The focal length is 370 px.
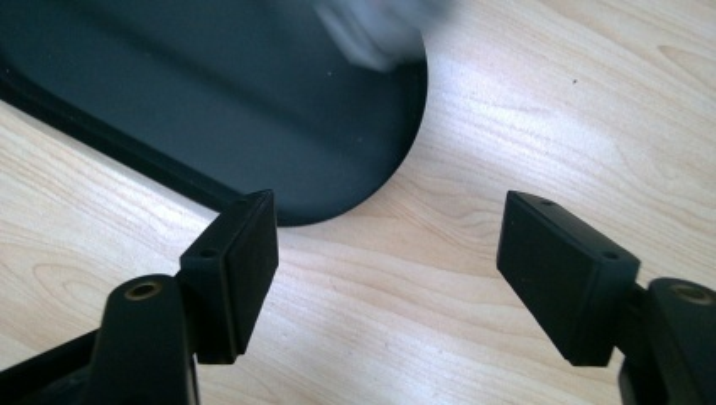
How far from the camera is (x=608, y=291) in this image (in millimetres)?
68

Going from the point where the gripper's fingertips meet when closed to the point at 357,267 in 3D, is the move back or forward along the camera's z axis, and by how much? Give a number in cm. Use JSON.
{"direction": "forward", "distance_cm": 10.8}

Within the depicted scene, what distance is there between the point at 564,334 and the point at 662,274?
0.198 meters

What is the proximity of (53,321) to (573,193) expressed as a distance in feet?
1.074

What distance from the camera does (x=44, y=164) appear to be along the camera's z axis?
225 millimetres

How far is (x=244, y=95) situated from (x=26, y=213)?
0.155 meters

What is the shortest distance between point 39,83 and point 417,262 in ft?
0.833

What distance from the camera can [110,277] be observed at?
0.739ft

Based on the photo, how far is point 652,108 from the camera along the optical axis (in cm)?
21.4

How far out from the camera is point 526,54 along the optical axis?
215mm

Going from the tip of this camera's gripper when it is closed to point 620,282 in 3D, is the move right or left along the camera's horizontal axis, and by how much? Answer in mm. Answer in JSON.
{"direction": "right", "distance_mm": 40}

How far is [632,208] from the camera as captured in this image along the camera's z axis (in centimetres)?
21.6

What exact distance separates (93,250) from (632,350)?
266 mm

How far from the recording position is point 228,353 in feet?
0.240

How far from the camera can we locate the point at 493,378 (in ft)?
0.723

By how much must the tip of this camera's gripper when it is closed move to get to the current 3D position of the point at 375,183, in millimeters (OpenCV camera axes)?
(2, -18, 104)

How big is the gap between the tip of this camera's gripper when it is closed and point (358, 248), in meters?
0.110

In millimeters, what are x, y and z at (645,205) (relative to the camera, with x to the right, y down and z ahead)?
(171, 2, 215)

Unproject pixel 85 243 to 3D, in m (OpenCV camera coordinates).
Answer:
(-0.168, 0.026, 0.225)

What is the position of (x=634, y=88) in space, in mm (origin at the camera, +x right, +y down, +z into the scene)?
(162, -67, 214)

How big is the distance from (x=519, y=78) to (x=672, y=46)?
0.090 meters

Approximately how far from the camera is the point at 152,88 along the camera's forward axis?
219mm
